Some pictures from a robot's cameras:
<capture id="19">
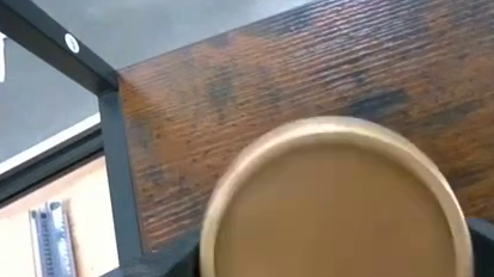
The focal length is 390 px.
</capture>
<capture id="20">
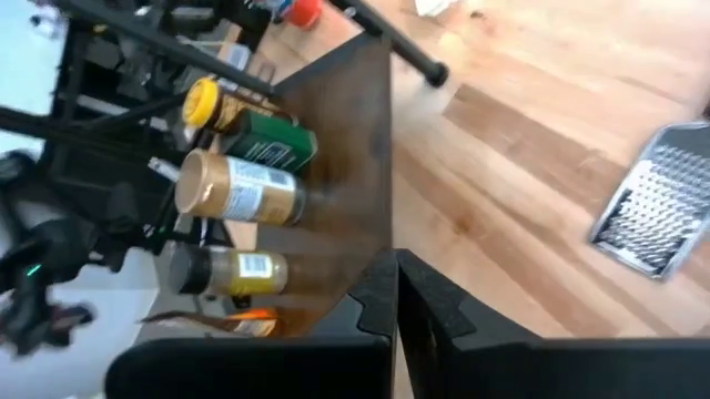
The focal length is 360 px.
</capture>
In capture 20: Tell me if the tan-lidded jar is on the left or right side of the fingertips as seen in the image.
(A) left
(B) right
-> (A)
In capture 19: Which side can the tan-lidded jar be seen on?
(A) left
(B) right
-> (B)
